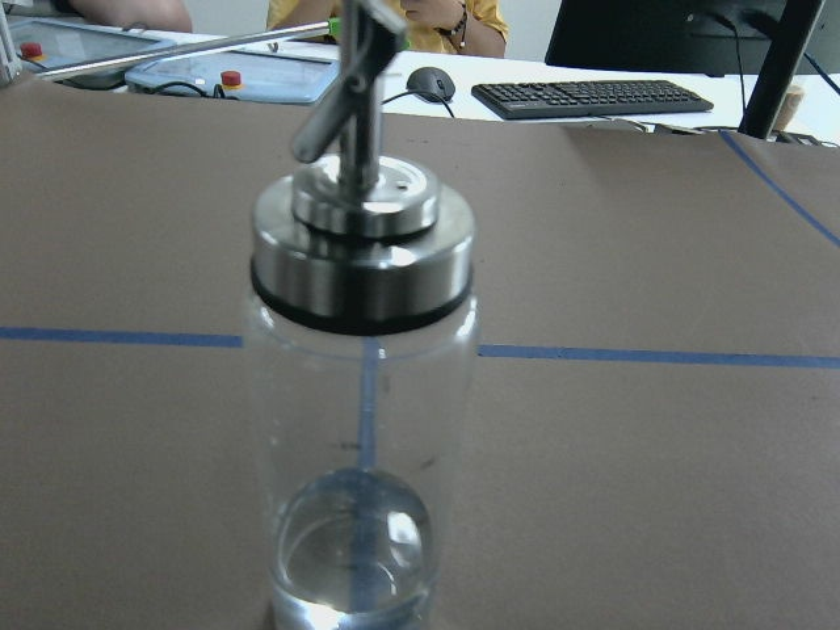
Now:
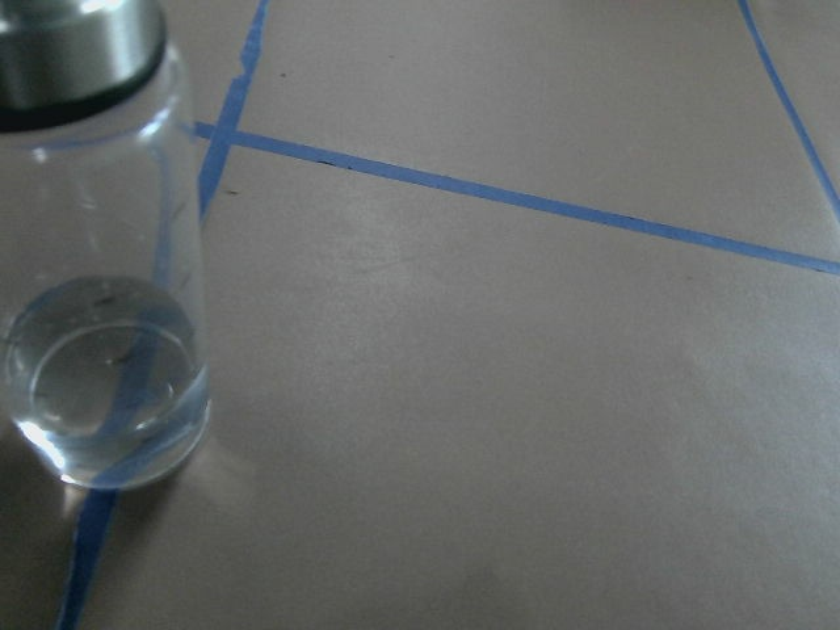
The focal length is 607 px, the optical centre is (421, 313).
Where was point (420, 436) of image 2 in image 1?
[628, 588]
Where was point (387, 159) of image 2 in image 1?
[509, 343]
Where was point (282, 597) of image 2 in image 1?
out of view
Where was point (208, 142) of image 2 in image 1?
hidden
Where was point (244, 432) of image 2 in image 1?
[467, 607]
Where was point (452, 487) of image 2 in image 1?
out of view
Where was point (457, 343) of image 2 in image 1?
[628, 492]
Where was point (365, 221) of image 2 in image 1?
[508, 397]
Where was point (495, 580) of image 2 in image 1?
out of view
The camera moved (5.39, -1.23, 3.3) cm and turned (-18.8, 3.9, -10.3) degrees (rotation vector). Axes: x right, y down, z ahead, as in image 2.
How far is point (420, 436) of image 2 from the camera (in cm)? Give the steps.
Same point in image 1: (628, 588)
Lens distortion: small
Corrected for the turn = (628, 588) rotated by (18.8, -3.9, 10.3) degrees = (536, 395)
Disparity in x = 536 - 420 = 116 px
Pixels from centre = 536 - 421 = 115 px
Depth = (focal length * move right - pixels from centre * move ahead) / disparity = (607 * 5.39 - 115 * 3.3) / 116 = (3271.73 - 379.5) / 116 = 2892.23 / 116 = 24.9 cm
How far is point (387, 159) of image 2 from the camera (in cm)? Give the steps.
Same point in image 1: (509, 343)
Lens distortion: small
Corrected for the turn = (509, 343) rotated by (18.8, -3.9, 10.3) degrees = (481, 153)
Disparity in x = 481 - 387 = 94 px
Pixels from centre = 481 - 421 = 60 px
Depth = (focal length * move right - pixels from centre * move ahead) / disparity = (607 * 5.39 - 60 * 3.3) / 94 = (3271.73 - 198) / 94 = 3073.73 / 94 = 32.7 cm
